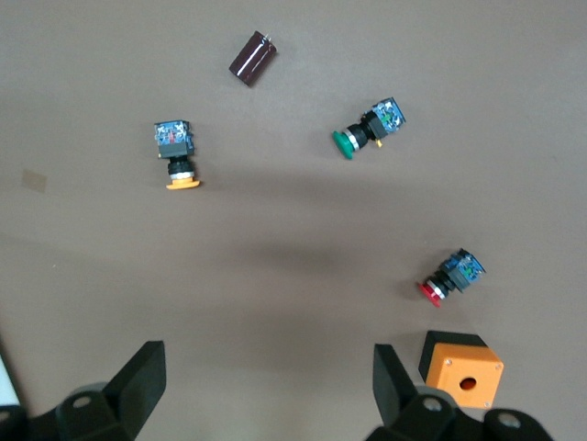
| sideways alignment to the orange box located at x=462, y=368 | 22.5 cm right |
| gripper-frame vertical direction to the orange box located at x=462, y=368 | down |
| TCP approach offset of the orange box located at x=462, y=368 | 26.4 cm |
